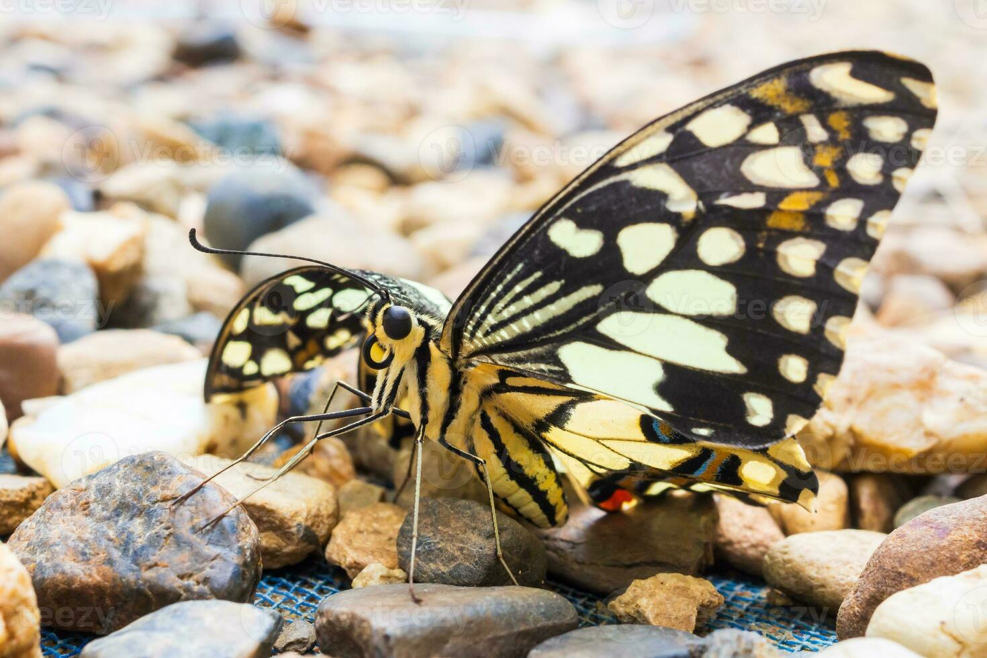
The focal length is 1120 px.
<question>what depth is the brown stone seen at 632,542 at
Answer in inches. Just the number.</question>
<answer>4.5</answer>
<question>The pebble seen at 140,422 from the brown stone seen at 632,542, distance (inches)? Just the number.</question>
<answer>2.1</answer>
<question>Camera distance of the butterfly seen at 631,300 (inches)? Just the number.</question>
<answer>3.8</answer>
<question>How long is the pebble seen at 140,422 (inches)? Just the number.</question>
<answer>1.1</answer>
